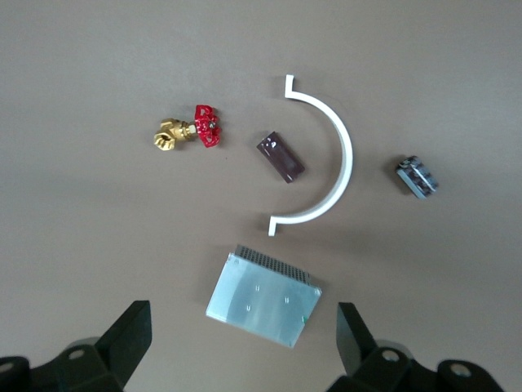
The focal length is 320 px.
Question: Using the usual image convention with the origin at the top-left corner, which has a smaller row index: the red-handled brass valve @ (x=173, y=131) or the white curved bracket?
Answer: the red-handled brass valve

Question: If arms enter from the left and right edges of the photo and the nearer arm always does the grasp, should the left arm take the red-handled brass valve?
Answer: yes

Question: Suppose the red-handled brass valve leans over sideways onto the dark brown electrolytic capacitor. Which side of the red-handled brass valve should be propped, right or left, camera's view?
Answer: right

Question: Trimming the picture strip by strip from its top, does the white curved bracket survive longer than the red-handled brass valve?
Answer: yes

